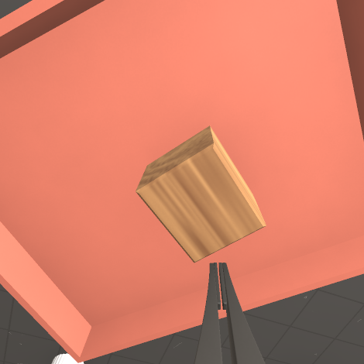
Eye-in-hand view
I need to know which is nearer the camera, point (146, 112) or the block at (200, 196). the block at (200, 196)
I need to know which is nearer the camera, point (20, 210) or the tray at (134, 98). the tray at (134, 98)
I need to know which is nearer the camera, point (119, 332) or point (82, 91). point (82, 91)
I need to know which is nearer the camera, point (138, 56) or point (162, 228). point (138, 56)
